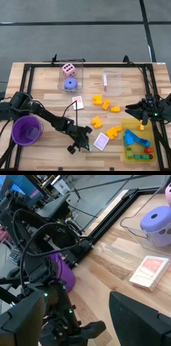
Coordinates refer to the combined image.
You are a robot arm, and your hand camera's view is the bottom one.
Q: fingertips to the flat pink-white card pack near (150, 271), forward component along the gripper's axis only?
A: 31.4 centimetres.
Q: fingertips to the purple dotted die near (162, 224), forward component along the gripper's axis only?
A: 34.7 centimetres.
Q: Does reaching the flat pink-white card pack near (150, 271) mean moving the hand left or right?
A: Right.
